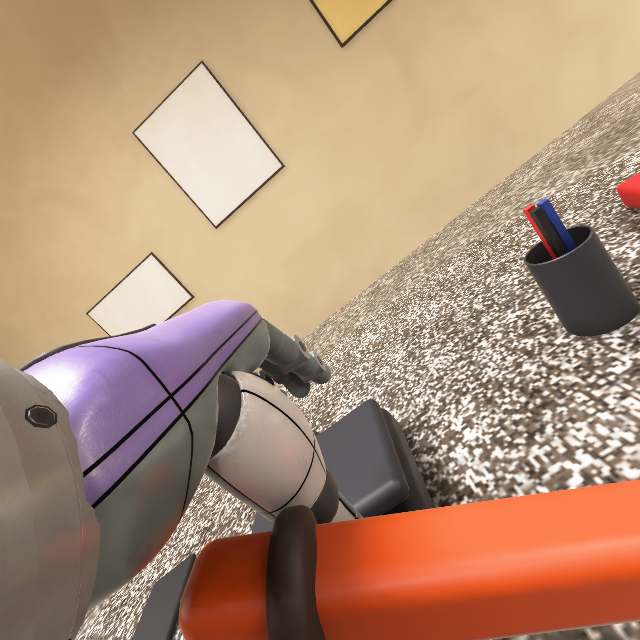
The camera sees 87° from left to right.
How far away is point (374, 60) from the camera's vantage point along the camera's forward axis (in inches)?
57.58

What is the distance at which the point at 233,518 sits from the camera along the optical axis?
1.849 feet

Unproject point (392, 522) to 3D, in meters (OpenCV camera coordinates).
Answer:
(0.018, 0.050, 0.083)

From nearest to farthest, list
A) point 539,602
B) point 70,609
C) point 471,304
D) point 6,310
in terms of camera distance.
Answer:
point 70,609
point 539,602
point 471,304
point 6,310

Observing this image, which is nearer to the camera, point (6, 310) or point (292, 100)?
point (292, 100)

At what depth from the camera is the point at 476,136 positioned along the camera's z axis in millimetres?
1546

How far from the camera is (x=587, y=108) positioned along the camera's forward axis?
4.985ft

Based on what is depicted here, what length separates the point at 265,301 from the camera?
1.75m

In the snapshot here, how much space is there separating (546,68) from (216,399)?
2.07 metres

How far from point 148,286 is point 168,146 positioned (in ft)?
2.22

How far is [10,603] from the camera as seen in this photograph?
3.4 cm

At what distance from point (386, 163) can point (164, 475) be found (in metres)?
1.73

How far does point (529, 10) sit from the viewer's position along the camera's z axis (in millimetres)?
1419

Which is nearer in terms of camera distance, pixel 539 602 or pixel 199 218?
pixel 539 602

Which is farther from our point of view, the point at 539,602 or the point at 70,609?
the point at 539,602

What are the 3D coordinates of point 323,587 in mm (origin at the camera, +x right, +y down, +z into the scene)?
(1, 57, 72)

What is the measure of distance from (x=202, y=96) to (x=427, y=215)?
1166mm

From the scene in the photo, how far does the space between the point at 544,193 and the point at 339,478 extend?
82.2 cm

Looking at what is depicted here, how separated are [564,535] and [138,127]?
1.93 metres

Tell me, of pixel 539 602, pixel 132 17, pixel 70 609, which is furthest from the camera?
pixel 132 17

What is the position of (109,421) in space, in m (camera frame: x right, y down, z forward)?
(-0.036, 0.017, 0.056)

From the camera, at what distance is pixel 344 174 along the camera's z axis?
1585mm

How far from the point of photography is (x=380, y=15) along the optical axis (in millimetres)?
1419
